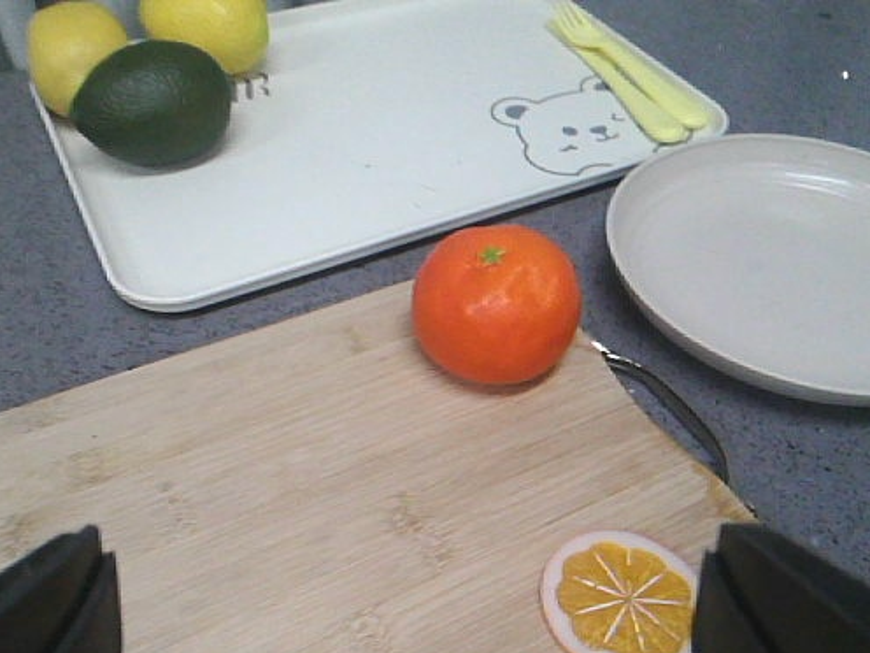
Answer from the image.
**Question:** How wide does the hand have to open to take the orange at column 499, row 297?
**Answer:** Maybe 0.069 metres.

